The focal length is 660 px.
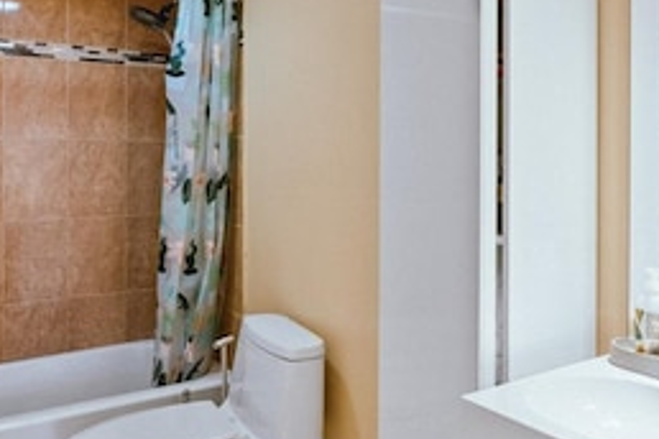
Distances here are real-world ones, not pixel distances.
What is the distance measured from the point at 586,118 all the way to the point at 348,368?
1100mm

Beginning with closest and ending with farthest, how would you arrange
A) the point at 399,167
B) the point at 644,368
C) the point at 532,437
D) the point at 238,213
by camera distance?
the point at 532,437, the point at 644,368, the point at 399,167, the point at 238,213

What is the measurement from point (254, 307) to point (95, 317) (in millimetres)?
953

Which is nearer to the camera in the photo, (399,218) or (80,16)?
(399,218)

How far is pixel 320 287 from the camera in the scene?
230 centimetres

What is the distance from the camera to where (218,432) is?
7.13ft

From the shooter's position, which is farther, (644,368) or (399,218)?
(399,218)

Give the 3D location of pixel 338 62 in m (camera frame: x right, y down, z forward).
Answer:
(0.03, -0.52, 2.14)

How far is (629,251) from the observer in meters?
1.52

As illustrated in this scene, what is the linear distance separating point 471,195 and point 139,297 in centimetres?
231

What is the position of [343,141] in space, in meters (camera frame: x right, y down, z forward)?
(0.05, -0.26, 2.14)

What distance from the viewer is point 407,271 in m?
1.69

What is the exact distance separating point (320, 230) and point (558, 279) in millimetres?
943

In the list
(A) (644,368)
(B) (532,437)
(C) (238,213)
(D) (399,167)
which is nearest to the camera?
(B) (532,437)

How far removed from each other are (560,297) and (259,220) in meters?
1.45

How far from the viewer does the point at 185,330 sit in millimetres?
2869

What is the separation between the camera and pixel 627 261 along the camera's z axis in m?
1.53

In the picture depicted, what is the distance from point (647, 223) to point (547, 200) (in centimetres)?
23

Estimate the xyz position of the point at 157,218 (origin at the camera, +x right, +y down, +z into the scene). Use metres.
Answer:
(-0.85, -0.02, 3.36)

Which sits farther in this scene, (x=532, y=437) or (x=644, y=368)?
(x=644, y=368)

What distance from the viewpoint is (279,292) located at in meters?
2.57

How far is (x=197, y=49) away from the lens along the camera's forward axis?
2.70 metres

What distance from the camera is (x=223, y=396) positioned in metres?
2.63
